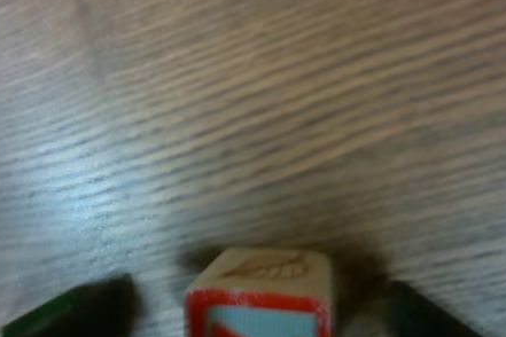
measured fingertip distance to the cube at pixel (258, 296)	2.3 cm.
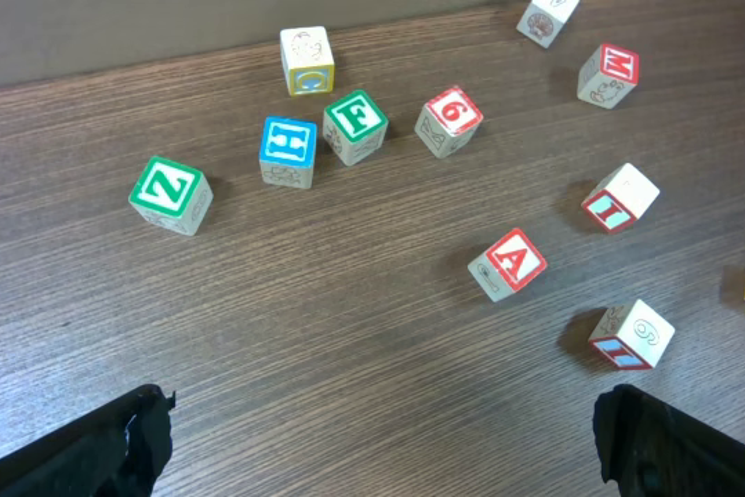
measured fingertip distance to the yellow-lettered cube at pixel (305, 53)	25.5 cm.
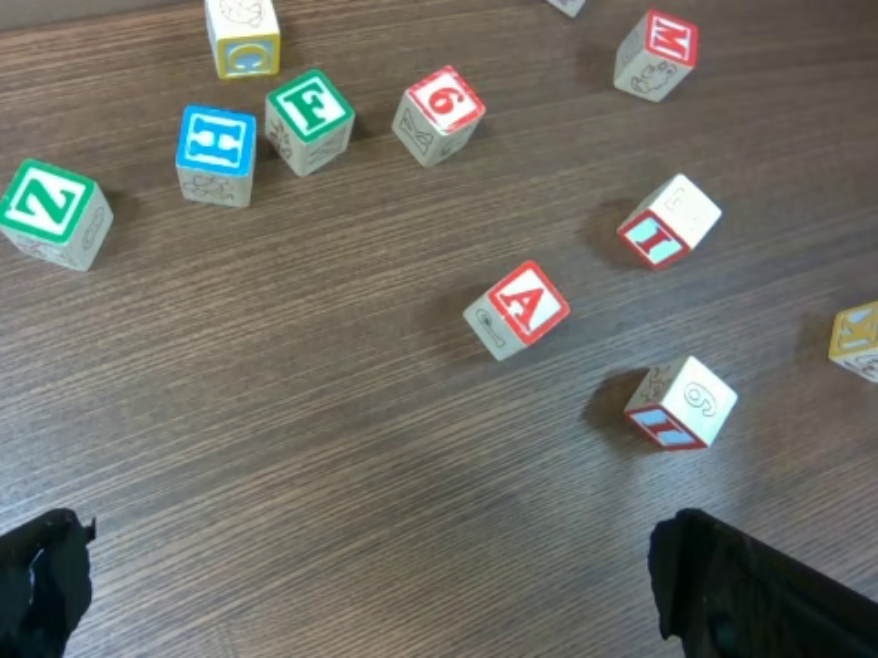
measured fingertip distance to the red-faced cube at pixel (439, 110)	22.4 cm.
